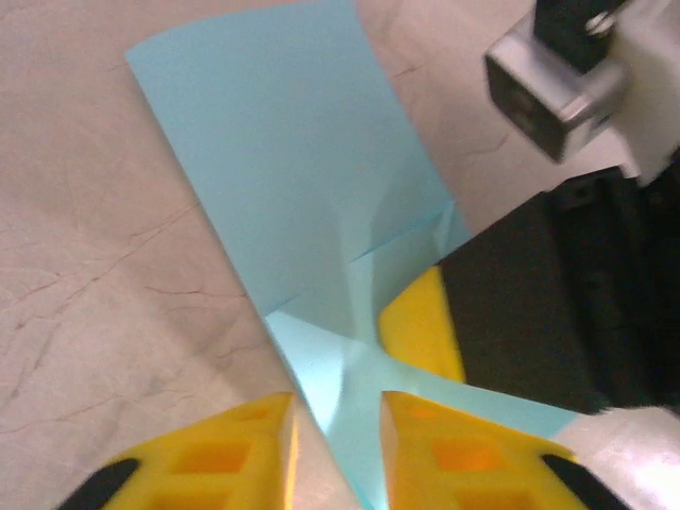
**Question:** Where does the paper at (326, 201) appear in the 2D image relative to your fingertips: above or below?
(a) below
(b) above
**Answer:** b

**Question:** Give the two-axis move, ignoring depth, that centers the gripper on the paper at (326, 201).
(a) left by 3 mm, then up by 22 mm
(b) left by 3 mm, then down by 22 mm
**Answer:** a

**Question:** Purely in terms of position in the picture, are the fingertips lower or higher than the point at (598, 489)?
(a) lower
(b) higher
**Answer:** b

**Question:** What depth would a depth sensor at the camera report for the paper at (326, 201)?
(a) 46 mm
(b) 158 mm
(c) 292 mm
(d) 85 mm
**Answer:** b

